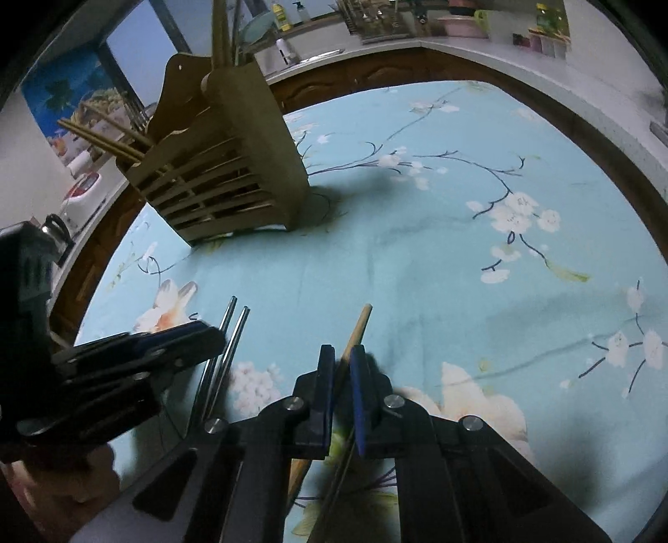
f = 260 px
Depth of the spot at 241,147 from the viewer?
144 mm from the camera.
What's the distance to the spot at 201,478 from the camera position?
About 44 mm from the camera.
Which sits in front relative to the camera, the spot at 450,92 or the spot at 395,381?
Pretty sure it's the spot at 395,381.
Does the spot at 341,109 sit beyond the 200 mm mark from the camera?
Yes.
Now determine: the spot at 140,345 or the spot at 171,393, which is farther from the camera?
The more distant is the spot at 171,393.
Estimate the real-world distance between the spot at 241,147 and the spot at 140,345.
Estimated: 141 mm.
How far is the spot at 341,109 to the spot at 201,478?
That's roughly 456 mm.
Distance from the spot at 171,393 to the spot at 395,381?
161 mm or so.
